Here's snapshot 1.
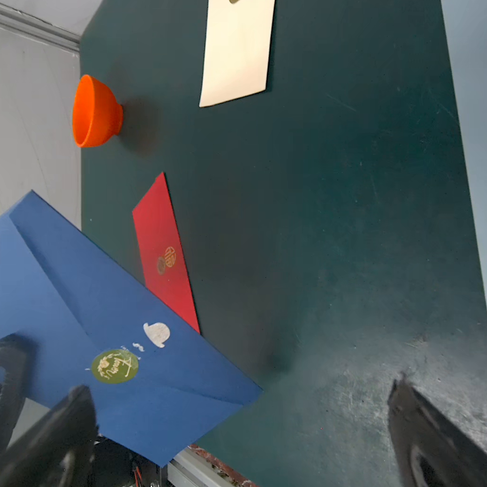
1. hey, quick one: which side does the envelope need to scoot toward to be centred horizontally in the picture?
Right
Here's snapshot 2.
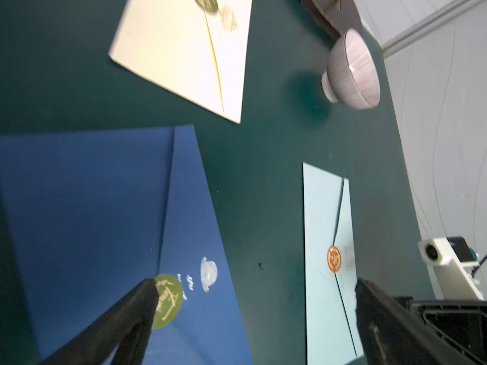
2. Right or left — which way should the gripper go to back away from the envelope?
Left
